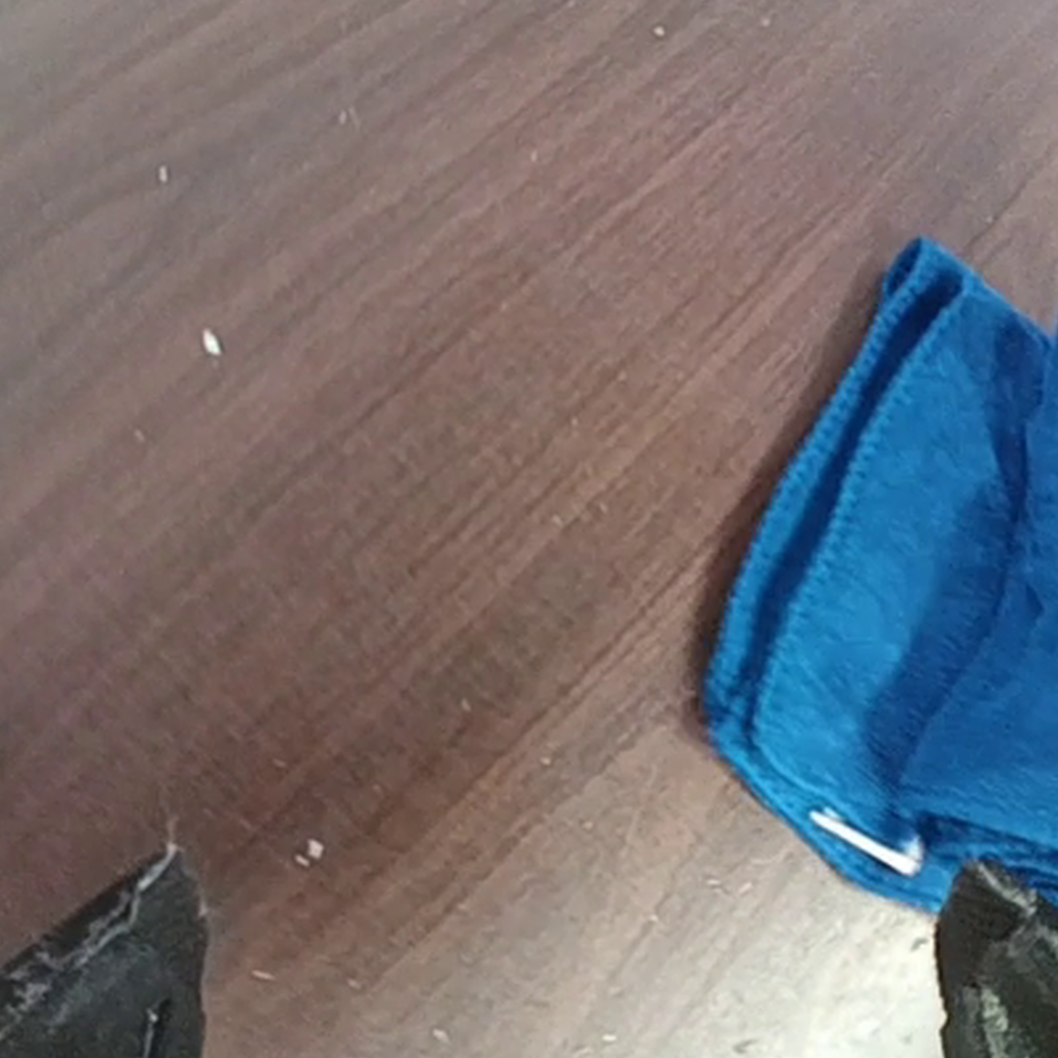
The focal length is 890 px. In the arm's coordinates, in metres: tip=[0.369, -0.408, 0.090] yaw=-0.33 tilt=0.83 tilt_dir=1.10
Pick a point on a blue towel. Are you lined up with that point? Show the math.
Blue towel: at (948, 686)
Where the gripper would land, going straight down: (512, 877)
Gap right in the picture: about 0.094 m
Gap up in the picture: about 0.037 m
Picture right, in the arm's axes = (cos(yaw), sin(yaw)) = (cos(-0.33), sin(-0.33)) = (0.946, -0.324)
Picture up, in the arm's axes = (-sin(yaw), cos(yaw)) = (0.324, 0.946)
Move = gap right * picture right + gap up * picture up = 0.094 * (0.946, -0.324) + 0.037 * (0.324, 0.946) = (0.101, 0.005) m
New position = tip + move = (0.369, -0.408) + (0.101, 0.005) = (0.470, -0.403) m
Distance to move = sqrt(0.101^2 + 0.005^2) = 0.101 m
Lined up (within 0.02 m)? 0.101 >= 0.02, so no
